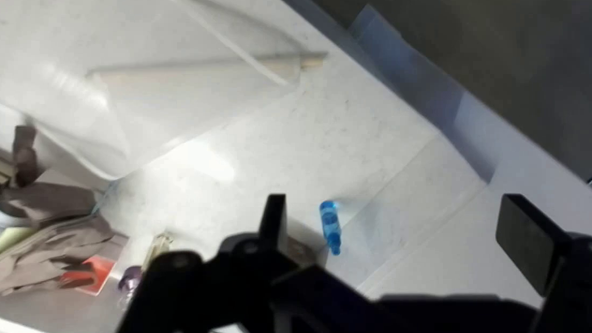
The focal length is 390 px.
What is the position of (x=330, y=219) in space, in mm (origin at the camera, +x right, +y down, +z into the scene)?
(62, 95, 712)

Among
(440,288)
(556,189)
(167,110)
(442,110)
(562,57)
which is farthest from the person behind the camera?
(562,57)

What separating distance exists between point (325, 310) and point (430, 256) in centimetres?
53.4

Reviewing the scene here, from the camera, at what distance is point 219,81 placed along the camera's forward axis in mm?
610

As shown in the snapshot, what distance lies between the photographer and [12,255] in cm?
56.8

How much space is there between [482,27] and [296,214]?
116.6cm

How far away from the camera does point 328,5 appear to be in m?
1.386

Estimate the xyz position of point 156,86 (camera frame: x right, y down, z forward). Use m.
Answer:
(-0.211, -0.121, 0.609)

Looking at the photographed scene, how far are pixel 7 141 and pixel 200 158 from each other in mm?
293

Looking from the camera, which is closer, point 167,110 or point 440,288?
point 440,288

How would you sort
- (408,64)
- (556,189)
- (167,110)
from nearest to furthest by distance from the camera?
(556,189)
(167,110)
(408,64)

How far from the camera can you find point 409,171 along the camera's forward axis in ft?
2.257

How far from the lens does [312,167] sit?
0.700m

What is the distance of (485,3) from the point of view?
140.9cm

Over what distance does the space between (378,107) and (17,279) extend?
24.32 inches

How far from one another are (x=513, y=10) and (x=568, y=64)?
34.9 cm

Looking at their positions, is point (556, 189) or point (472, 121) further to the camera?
point (472, 121)

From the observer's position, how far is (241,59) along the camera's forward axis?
59.4 cm

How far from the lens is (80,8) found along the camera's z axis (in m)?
0.551

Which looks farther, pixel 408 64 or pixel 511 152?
pixel 408 64

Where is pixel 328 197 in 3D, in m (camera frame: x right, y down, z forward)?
(0.062, 0.058, 0.735)

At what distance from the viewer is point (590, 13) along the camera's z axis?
4.718 feet

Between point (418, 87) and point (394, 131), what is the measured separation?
0.212 meters
